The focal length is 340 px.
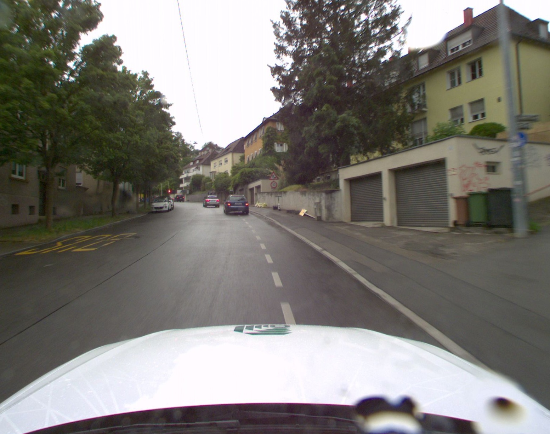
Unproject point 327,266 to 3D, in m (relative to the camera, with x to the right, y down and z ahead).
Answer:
(1.09, 1.02, 7.44)

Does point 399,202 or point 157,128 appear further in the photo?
point 157,128

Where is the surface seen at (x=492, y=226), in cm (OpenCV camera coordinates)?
(574, 23, 944)

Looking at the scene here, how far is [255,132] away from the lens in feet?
197

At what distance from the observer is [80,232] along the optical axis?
604 inches

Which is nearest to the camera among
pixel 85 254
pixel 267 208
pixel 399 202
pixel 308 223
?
pixel 85 254

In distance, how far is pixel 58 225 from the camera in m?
15.1

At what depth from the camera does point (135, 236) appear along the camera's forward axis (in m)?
12.9

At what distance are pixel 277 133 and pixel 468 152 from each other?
4376 centimetres

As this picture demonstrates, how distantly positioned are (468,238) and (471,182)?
2.86 metres

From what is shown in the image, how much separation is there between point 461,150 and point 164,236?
1034cm

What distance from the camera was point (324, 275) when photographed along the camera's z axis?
21.8ft

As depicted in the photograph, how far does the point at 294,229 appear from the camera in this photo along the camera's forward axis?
47.9 feet

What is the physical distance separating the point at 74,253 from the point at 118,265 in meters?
3.08

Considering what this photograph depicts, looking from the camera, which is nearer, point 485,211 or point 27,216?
point 485,211

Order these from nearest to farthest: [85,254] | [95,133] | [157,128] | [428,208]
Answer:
[85,254], [428,208], [95,133], [157,128]

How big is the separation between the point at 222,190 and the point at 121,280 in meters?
56.0

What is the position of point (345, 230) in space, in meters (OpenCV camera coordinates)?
(2.66, 0.50, 13.24)

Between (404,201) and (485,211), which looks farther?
(404,201)

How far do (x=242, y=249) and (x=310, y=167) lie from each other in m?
15.5

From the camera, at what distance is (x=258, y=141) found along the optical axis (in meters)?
58.8

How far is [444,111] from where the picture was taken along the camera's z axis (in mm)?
25642

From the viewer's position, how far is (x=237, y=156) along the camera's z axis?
78487mm
